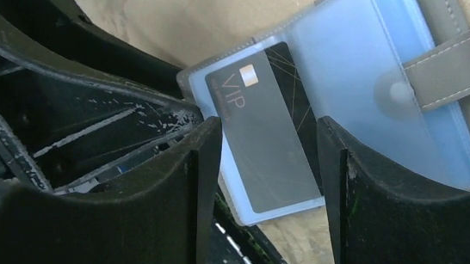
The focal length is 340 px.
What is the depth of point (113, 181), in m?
0.08
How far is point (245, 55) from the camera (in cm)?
18.9
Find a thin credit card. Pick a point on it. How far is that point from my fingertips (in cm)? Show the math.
Where the fingertips would meet: pixel (269, 123), depth ≈ 15.0 cm
Thin credit card: pixel (257, 91), depth ≈ 18.8 cm
Forward = object depth − fingertip depth = 18.8 − 15.0 = 3.8 cm
Right of the fingertips ≈ -0.7 cm
Down from the fingertips ≈ -1.3 cm
Total distance = √(forward² + right² + down²) = √(3.8² + (-0.7)² + (-1.3)²) = 4.1 cm
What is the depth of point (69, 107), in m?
0.16
